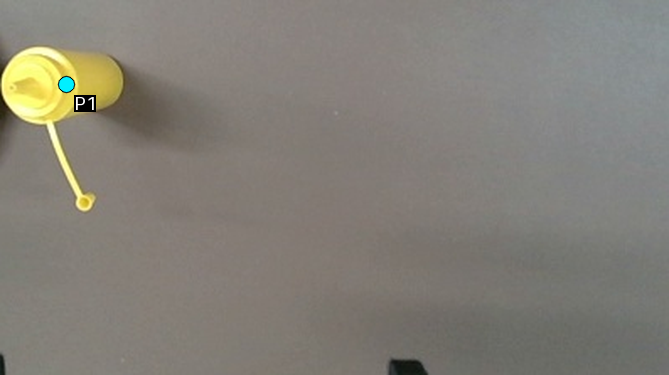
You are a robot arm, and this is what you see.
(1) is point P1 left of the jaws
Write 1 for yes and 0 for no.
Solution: 1
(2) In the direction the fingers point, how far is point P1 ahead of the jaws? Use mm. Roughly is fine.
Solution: about 266 mm
